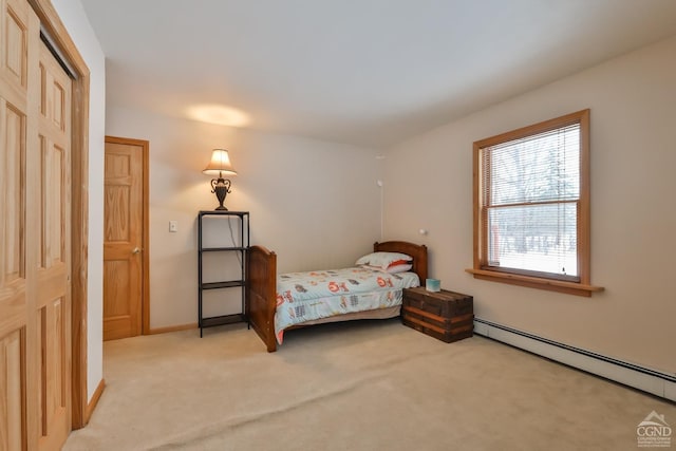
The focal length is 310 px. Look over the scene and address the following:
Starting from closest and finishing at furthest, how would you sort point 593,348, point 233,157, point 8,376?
1. point 8,376
2. point 593,348
3. point 233,157

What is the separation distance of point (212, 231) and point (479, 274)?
3.03 m

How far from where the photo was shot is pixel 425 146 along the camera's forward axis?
4.05m

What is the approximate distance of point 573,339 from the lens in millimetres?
2549

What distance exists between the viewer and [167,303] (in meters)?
3.42

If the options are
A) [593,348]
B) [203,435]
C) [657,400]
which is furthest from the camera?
[593,348]

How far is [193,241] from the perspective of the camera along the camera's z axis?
3570mm

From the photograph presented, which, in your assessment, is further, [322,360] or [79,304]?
[322,360]

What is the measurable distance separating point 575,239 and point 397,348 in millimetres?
1795

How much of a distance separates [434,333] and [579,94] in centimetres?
249

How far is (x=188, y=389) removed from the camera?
2.21 m

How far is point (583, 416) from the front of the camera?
1.88m

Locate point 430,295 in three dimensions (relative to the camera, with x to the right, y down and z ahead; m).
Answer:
(1.01, 0.76, 3.39)

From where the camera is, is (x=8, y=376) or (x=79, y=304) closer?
(x=8, y=376)

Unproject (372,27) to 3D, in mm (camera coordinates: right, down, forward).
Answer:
(217, -1249, 1961)

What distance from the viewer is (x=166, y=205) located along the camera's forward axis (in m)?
3.44

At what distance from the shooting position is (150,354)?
9.19 feet

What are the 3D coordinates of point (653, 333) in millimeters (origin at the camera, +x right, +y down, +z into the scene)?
(2170, 742, 2135)

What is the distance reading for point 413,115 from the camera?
3463mm

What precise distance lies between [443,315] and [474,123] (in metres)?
2.09

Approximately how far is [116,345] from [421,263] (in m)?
3.40

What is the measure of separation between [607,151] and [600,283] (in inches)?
39.9

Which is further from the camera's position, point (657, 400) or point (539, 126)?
point (539, 126)
